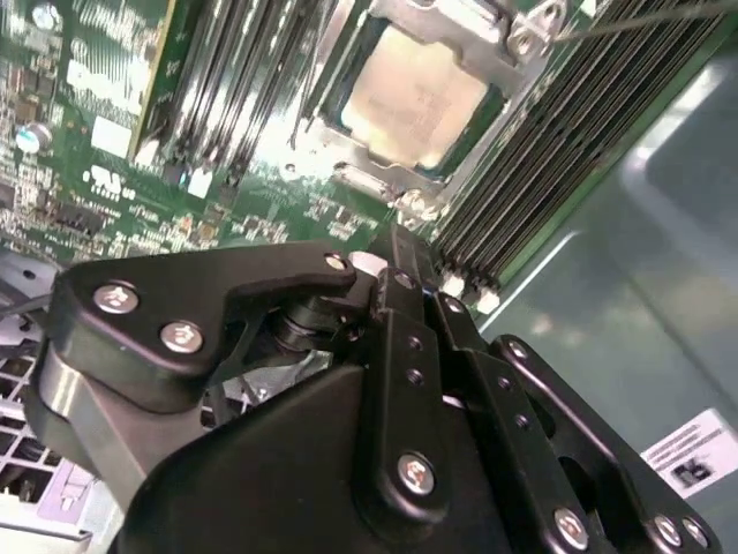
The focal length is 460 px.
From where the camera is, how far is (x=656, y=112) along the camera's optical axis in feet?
0.587

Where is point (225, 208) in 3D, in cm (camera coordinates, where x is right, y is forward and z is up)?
(-6.1, 19.7, 2.9)

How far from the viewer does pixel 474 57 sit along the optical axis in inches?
6.32

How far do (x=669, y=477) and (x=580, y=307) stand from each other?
0.230 ft

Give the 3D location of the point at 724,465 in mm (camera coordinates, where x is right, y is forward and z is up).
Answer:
(95, 119, -51)

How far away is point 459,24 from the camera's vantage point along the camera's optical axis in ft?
0.503

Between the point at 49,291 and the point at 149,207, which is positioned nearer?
the point at 149,207

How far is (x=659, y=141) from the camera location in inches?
7.14

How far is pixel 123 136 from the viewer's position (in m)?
0.177

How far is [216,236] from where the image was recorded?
0.674ft

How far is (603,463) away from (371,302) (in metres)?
0.062

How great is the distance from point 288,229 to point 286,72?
2.65 inches

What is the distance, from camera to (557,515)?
0.067 m

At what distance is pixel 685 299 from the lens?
0.146m

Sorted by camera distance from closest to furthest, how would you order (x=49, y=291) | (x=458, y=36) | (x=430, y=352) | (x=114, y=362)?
(x=114, y=362)
(x=430, y=352)
(x=458, y=36)
(x=49, y=291)

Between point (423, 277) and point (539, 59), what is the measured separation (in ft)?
0.308

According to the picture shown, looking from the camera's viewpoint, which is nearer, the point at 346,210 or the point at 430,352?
the point at 430,352

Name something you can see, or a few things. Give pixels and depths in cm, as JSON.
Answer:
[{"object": "cpu", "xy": [413, 97], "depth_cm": 16.5}]
